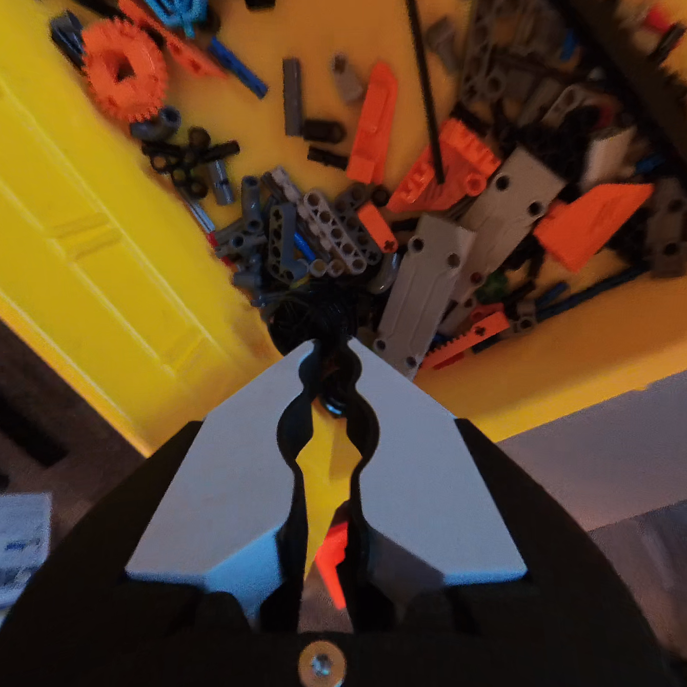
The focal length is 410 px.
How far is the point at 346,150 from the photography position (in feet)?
0.573

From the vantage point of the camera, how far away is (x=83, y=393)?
0.110m

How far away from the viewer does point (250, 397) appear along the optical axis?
0.334ft

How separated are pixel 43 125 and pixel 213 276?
72 millimetres

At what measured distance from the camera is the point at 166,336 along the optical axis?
14.1 cm

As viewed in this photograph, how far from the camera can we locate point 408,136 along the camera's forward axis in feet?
0.560

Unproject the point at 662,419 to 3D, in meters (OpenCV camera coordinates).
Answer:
(0.169, 0.042, 0.221)

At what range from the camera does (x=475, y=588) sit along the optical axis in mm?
60

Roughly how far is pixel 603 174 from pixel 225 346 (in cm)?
15.8

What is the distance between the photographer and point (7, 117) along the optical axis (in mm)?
123

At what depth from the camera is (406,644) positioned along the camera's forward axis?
0.049 m

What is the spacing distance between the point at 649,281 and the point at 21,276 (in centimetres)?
22.4

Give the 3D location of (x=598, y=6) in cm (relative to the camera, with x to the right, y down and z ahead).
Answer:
(7.8, -10.3, 14.1)

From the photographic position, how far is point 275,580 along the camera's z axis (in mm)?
69

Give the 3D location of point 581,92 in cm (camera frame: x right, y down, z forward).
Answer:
(8.3, -8.7, 15.8)
